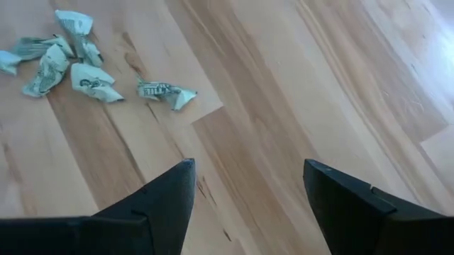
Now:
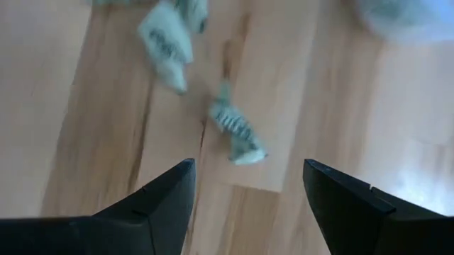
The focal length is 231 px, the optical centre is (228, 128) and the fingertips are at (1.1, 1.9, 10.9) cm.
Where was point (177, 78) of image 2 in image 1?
[112, 93]
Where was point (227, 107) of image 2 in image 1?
[146, 84]
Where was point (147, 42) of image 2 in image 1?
[81, 90]
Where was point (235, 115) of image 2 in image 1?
[154, 84]
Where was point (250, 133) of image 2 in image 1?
[171, 87]
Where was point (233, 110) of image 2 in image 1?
[151, 83]
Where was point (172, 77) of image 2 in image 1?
[108, 95]
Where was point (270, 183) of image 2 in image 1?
[212, 105]
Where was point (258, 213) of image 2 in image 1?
[220, 127]
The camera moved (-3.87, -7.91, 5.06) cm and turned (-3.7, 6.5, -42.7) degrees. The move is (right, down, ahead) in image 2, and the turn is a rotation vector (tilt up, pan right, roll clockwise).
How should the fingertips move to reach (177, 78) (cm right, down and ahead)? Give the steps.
Match in image 1: (112, 93)
Lens distortion: small
With the camera's turn undone = (112, 93) rotated by (3.7, -6.5, 42.7) degrees = (142, -9)
Shift in y = -9 - 78 = -87 px
Pixels from centre = -9 - 128 = -137 px
Depth = (focal length * move down - pixels from centre * move ahead) / shift = (231 * (-7.91) - (-137) * 5.06) / (-87) = (-1827.21 - (-693.22)) / (-87) = -1133.99 / (-87) = 13.0 cm
Right of the camera = (x - centre x) * depth / focal length = (177 - 228) * 13.0 / 231 = -2.9 cm
Down from the camera = (y - centre y) * depth / focal length = (78 - 128) * 13.0 / 231 = -2.8 cm
From the fingertips = (right, down, depth) - fingertips = (-2.9, -2.8, 13.0) - (1.1, 1.9, 10.9) = (-4.0, -4.7, 2.1) cm
If I closed now, would that point be between the fingertips? no
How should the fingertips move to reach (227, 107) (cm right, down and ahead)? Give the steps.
Match in image 1: (146, 84)
Lens distortion: small
With the camera's turn undone = (146, 84) rotated by (3.7, -6.5, 42.7) degrees = (177, 11)
Shift in y = 11 - 107 = -96 px
Pixels from centre = 11 - 128 = -117 px
Depth = (focal length * move down - pixels from centre * move ahead) / shift = (231 * (-7.91) - (-117) * 5.06) / (-96) = (-1827.21 - (-592.02)) / (-96) = -1235.19 / (-96) = 12.9 cm
Right of the camera = (x - centre x) * depth / focal length = (227 - 228) * 12.9 / 231 = -0.1 cm
Down from the camera = (y - centre y) * depth / focal length = (107 - 128) * 12.9 / 231 = -1.2 cm
From the fingertips = (right, down, depth) - fingertips = (-0.1, -1.2, 12.9) - (1.1, 1.9, 10.9) = (-1.2, -3.1, 2.0) cm
If I closed now, would that point be between the fingertips? no
